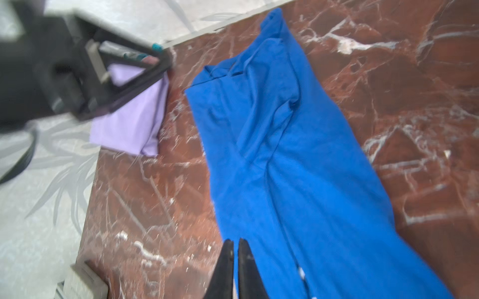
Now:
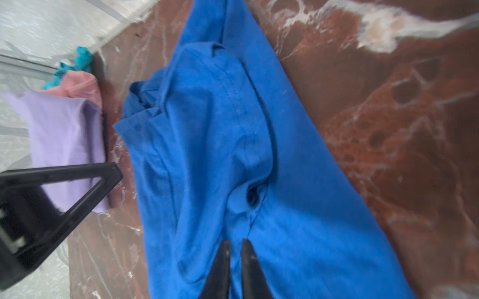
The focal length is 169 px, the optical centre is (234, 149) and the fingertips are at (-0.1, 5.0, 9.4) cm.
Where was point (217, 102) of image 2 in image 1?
[271, 70]
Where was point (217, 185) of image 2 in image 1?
[268, 108]
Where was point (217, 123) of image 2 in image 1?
[270, 80]
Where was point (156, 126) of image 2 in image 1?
[229, 84]
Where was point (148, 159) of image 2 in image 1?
[212, 108]
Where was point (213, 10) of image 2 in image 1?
[274, 29]
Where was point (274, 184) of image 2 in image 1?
[298, 108]
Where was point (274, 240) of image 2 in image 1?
[295, 137]
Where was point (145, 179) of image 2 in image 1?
[209, 119]
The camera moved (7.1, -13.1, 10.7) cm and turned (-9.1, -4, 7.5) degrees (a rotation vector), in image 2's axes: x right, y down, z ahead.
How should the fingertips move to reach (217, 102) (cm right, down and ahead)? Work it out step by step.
In image 1: (271, 70)
Lens distortion: small, but non-square pixels can throw off triangulation
Depth by eye ≈ 13.2 cm
Right of the camera ≈ -1.3 cm
Down from the camera ≈ -3.5 cm
From the fingertips = (right, down, depth) − fingertips = (-1.3, -3.5, 13.2) − (-0.1, 5.0, 9.4) = (-1.2, -8.5, 3.8) cm
Between the fingers? no
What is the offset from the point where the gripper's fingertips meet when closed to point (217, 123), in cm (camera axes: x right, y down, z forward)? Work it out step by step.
In image 1: (270, 80)
Lens distortion: small, but non-square pixels can throw off triangulation
Depth by eye ≈ 13.4 cm
Right of the camera = (x − centre x) × depth ÷ focal length = (217 − 234) × 13.4 ÷ 169 = -1.3 cm
Down from the camera = (y − centre y) × depth ÷ focal length = (123 − 149) × 13.4 ÷ 169 = -2.1 cm
From the fingertips = (right, down, depth) − fingertips = (-1.3, -2.1, 13.4) − (-0.1, 5.0, 9.4) = (-1.2, -7.1, 4.0) cm
Between the fingers? no
